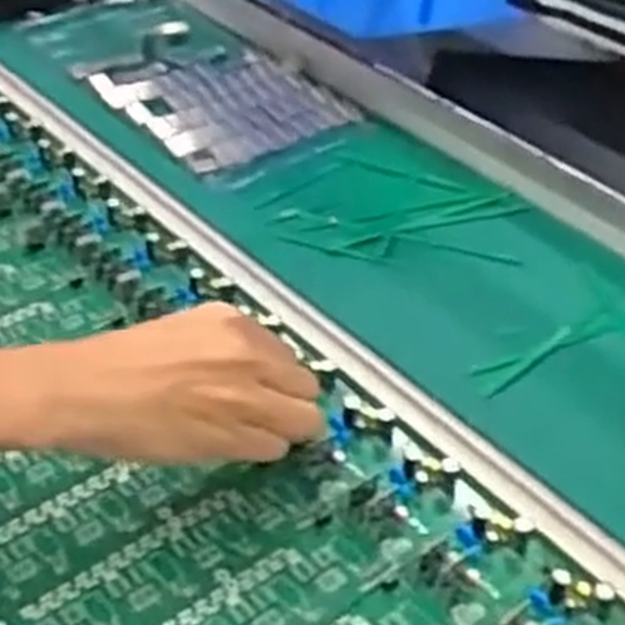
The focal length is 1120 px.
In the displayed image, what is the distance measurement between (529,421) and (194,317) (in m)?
0.199

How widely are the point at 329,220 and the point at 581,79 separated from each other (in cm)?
24.9

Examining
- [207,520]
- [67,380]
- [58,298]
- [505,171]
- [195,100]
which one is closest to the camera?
[67,380]

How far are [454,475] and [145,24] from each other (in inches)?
22.80

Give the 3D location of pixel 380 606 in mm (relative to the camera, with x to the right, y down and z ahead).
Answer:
(32, 137, 538)

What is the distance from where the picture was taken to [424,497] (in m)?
0.582

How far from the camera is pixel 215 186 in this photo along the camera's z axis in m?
0.786

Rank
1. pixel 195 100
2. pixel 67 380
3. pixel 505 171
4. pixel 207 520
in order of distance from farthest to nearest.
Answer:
pixel 195 100, pixel 505 171, pixel 207 520, pixel 67 380

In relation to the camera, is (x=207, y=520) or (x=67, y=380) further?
(x=207, y=520)

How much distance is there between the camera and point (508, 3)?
2.662 ft

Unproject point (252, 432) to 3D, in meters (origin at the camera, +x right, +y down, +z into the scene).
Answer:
(-0.028, 0.056, 0.533)

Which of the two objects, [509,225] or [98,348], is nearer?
[98,348]

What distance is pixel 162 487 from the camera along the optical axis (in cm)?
59.0

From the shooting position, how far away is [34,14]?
1015mm

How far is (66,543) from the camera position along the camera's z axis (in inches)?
22.06

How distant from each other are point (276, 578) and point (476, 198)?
340mm

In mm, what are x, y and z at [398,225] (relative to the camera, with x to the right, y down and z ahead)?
(58, -59, 759)

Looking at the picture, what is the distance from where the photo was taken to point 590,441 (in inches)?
23.48

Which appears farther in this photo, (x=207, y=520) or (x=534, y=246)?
(x=534, y=246)

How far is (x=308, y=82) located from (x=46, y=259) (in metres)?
0.278

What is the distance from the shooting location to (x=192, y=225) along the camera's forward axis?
0.752m

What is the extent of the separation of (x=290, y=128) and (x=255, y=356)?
36.2cm

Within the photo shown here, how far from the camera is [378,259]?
28.85 inches
